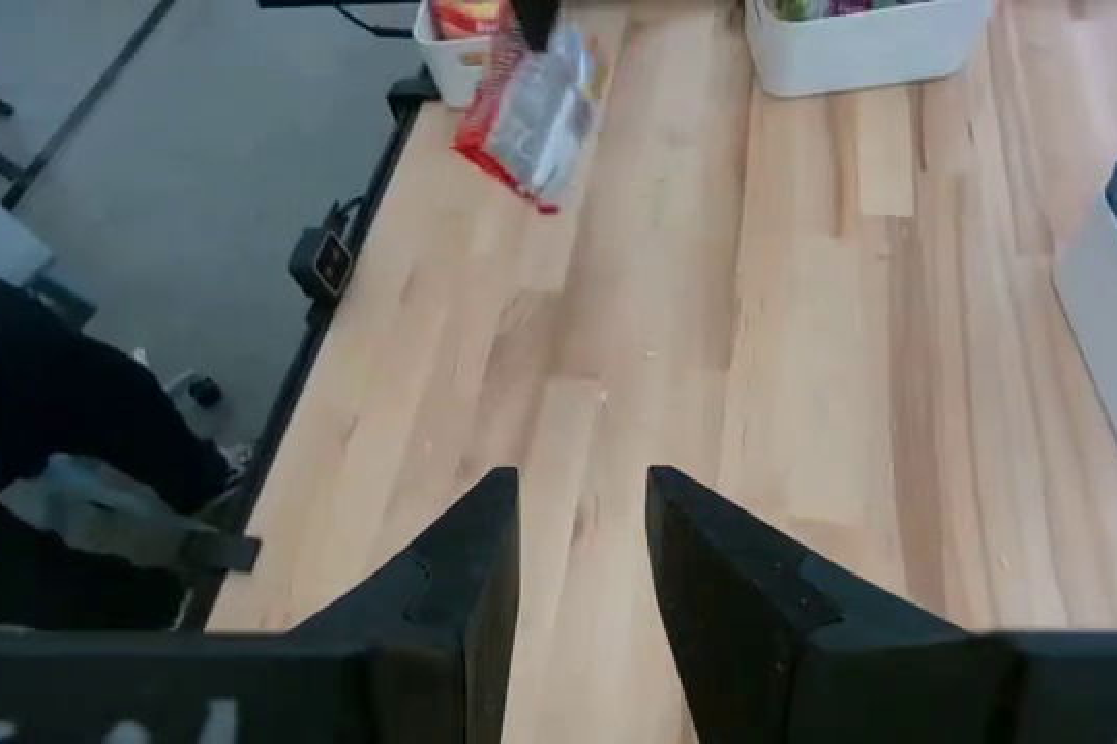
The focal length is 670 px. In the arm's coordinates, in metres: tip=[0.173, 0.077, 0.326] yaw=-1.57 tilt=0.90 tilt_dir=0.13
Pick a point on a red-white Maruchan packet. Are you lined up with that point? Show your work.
Red-white Maruchan packet: at (524, 131)
Where the gripper would land if lowered straight down: (636, 693)
Error right in the image ≈ -0.042 m
Error up in the image ≈ 0.315 m
Image right, in the arm's axes = (cos(yaw), sin(yaw)) = (cos(-1.57), sin(-1.57)) = (0.001, -1.000)
Image up, in the arm's axes = (-sin(yaw), cos(yaw)) = (1.000, 0.001)
Move = error right × image right + error up × image up = -0.042 × (0.001, -1.000) + 0.315 × (1.000, 0.001) = (0.315, 0.042) m
Target = tip + move = (0.173, 0.077) + (0.315, 0.042) = (0.488, 0.119) m
Length of the move = √(0.315² + 0.042²) = 0.318 m
Lined up (within 0.02 m)? 0.318 ≥ 0.02, so no
